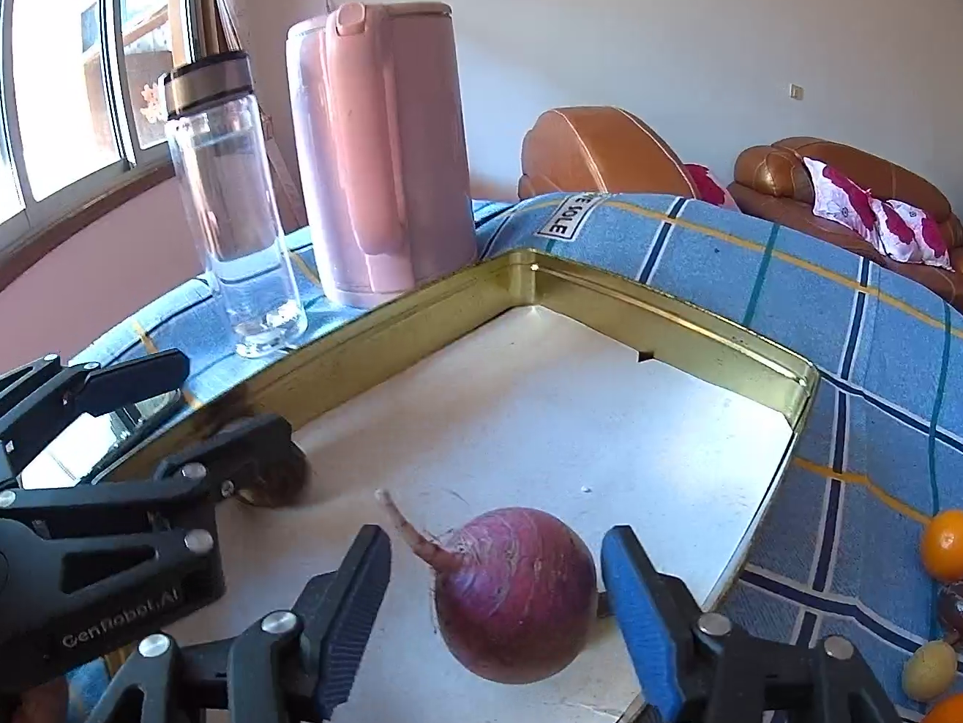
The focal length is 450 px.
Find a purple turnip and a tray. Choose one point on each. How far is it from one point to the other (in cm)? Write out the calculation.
Purple turnip: pixel (514, 573), depth ≈ 10.9 cm
Tray: pixel (543, 381), depth ≈ 23.8 cm
Gap in the image plane ≈ 6.2 cm
Depth gap = 23.8 - 10.9 = 12.9 cm
Straight-line distance = √(gap in the image plane² + depth gap²) = √(6.2² + 12.9²) = 14.3 cm
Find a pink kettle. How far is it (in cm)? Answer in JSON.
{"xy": [372, 70], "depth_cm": 17.2}
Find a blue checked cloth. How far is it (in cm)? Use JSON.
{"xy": [855, 487], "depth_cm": 17.2}
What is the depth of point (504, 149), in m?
2.038
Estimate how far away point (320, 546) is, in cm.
17.0
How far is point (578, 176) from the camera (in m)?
1.117
